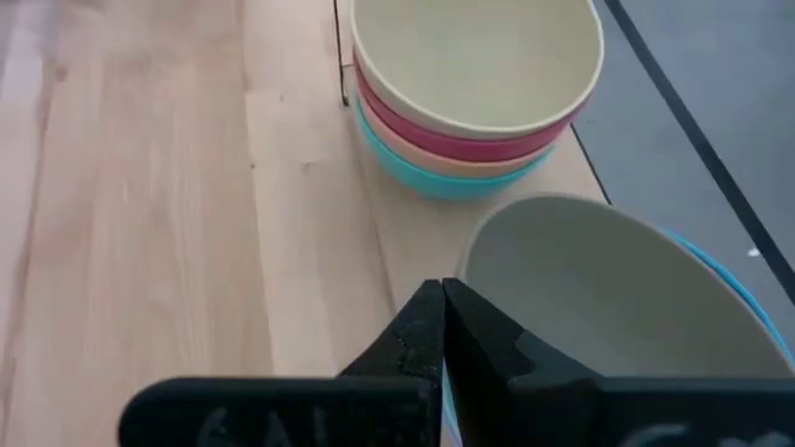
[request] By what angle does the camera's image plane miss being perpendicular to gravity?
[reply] 25 degrees
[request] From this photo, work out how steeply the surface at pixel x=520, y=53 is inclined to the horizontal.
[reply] 62 degrees
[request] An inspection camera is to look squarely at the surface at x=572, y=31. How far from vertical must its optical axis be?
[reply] 64 degrees
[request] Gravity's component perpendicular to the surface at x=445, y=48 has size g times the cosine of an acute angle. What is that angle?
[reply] 58 degrees
